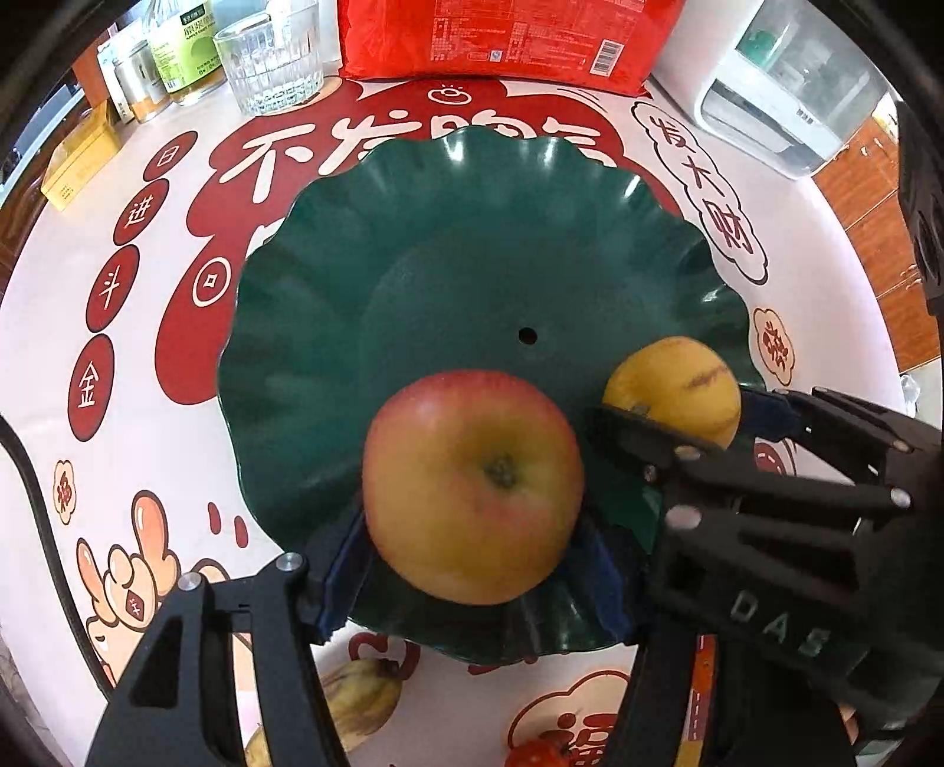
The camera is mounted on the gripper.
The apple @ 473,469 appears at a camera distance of 0.080 m.
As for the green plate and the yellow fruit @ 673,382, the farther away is the green plate.
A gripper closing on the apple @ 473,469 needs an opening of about 0.056 m.
